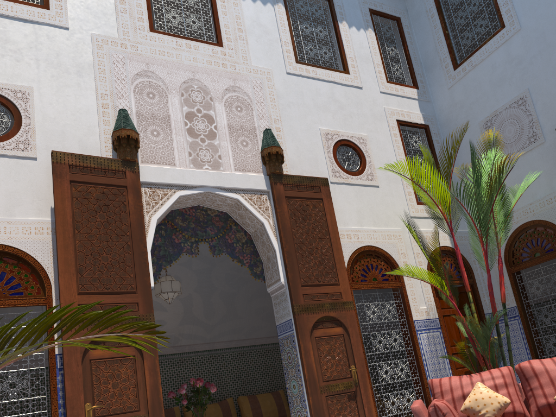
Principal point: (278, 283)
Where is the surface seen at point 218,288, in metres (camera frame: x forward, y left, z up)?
(6.06, 0.77, -0.06)

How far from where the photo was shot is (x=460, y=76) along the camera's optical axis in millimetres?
5011

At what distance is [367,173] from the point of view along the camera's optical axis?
457cm

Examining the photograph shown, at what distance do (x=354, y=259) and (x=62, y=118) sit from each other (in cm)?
255

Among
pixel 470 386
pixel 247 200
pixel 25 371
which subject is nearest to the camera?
pixel 470 386

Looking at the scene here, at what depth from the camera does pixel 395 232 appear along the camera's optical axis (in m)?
4.51

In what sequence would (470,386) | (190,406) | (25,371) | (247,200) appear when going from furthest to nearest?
1. (25,371)
2. (190,406)
3. (247,200)
4. (470,386)

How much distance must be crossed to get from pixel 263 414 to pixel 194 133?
10.8 ft

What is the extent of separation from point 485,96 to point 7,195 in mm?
4374

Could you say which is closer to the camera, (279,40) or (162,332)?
(162,332)

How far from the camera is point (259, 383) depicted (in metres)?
5.96

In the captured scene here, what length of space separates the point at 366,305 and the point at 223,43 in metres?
4.18

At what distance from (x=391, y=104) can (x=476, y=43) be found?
3.13 m

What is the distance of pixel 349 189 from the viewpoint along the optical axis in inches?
174

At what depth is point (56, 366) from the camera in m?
2.89

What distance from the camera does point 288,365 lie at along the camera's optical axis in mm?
3812

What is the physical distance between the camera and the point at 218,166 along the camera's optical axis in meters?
3.82

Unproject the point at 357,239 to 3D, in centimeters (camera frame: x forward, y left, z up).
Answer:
(427, -71, 40)

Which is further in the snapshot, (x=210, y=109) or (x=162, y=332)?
(x=210, y=109)

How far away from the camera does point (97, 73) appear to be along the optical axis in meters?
3.57

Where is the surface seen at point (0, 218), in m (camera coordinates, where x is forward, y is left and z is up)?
(2.99, 1.74, 0.41)

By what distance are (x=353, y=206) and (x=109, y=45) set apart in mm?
2404

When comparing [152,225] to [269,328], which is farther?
[269,328]
